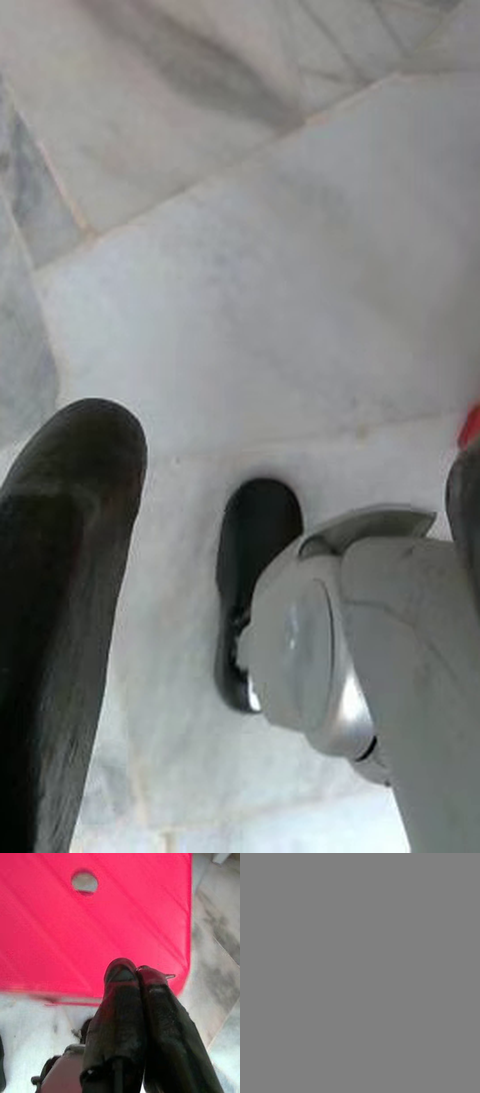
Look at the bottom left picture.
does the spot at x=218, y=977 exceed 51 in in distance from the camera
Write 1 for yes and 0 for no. 0
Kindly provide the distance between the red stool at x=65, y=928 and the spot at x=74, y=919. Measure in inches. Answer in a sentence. The estimated distance from the spot at x=74, y=919 to the red stool at x=65, y=928 is 0.6 in.
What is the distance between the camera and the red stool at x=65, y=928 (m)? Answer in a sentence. The estimated depth of the red stool at x=65, y=928 from the camera is 0.244 m.
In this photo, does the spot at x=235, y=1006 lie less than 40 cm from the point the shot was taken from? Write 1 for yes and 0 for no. 0
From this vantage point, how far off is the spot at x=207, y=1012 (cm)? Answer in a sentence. In this image, the depth of the spot at x=207, y=1012 is roughly 67.4 cm.
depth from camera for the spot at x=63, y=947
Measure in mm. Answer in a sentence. Seen from the camera, the spot at x=63, y=947 lies at a depth of 241 mm.
